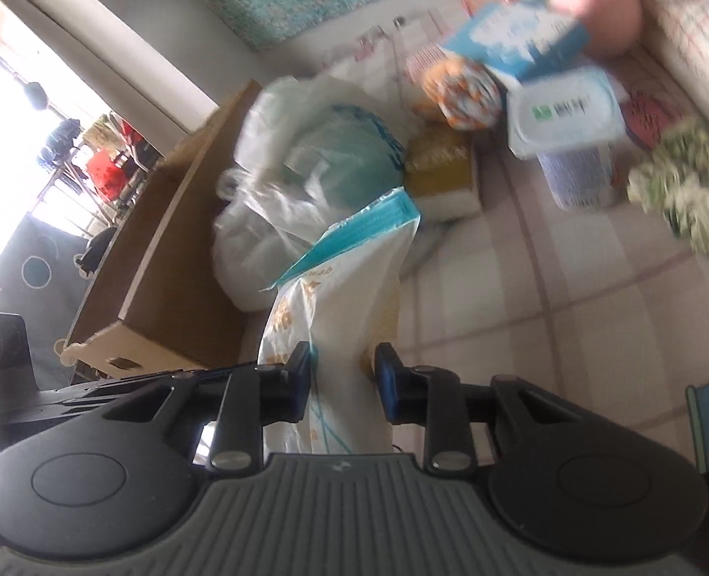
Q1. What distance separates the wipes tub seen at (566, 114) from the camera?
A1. approximately 16.9 centimetres

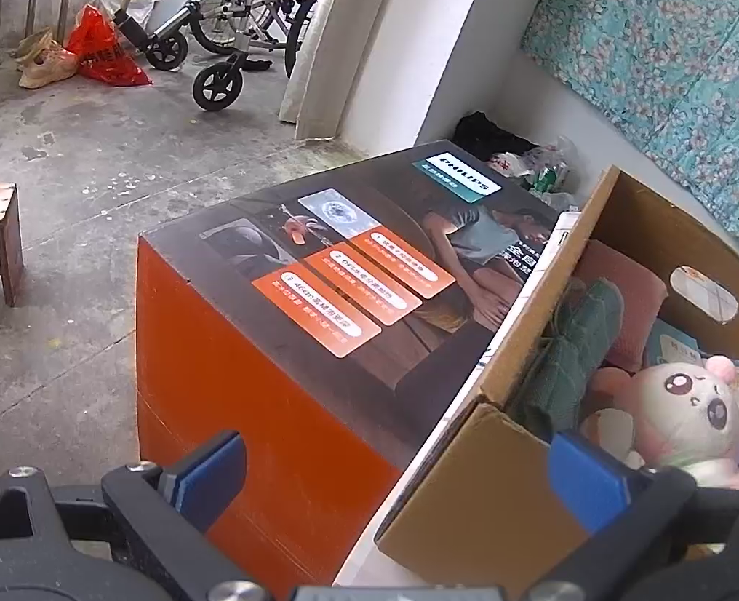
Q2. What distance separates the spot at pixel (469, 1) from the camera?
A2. approximately 133.8 centimetres

